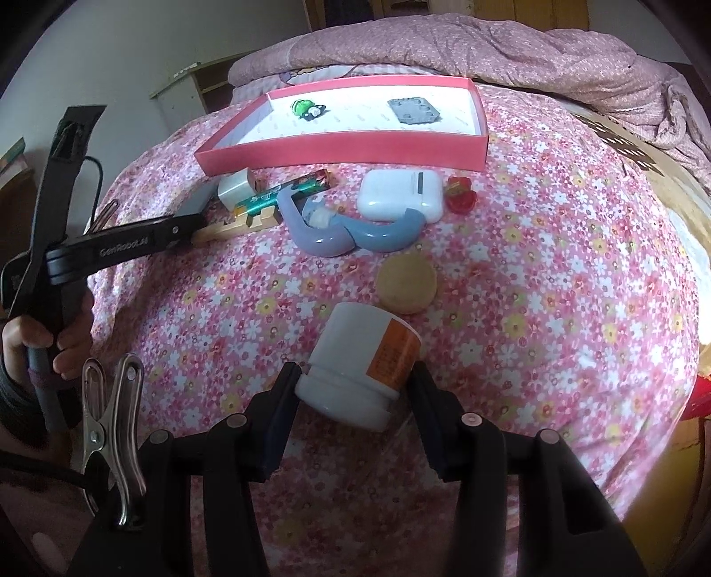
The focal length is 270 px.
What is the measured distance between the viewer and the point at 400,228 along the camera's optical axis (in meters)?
0.146

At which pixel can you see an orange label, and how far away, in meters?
(395,353), 0.098 meters

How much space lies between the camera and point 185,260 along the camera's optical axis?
19.4 cm

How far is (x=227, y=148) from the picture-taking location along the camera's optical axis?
0.688 ft

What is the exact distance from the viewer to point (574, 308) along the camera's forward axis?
117mm

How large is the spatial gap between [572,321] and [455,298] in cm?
7.1

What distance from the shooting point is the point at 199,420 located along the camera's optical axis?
127mm

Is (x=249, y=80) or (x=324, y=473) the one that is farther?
(x=249, y=80)

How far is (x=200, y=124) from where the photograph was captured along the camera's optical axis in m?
0.465

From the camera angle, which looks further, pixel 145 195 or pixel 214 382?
pixel 145 195

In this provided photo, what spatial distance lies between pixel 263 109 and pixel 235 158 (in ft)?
0.507

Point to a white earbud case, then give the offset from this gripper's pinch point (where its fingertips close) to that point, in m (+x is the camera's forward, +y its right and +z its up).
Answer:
[400, 195], offset (0.025, 0.026, 0.098)

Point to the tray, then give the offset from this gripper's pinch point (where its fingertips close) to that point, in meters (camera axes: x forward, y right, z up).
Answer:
[342, 151], offset (0.066, -0.011, 0.154)

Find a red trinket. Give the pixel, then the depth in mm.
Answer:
(460, 200), 156 mm

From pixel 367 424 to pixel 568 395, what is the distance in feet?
0.328

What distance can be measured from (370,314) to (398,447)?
0.204ft

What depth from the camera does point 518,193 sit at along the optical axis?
0.538ft

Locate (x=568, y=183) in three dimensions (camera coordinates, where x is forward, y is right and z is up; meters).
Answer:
(0.152, 0.167, 0.091)

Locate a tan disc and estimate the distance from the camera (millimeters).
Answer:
(407,284), 135 millimeters

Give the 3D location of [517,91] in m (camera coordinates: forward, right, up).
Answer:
(0.368, 0.335, 0.430)

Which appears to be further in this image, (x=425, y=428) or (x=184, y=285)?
(x=184, y=285)

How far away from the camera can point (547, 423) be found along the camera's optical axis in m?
0.095
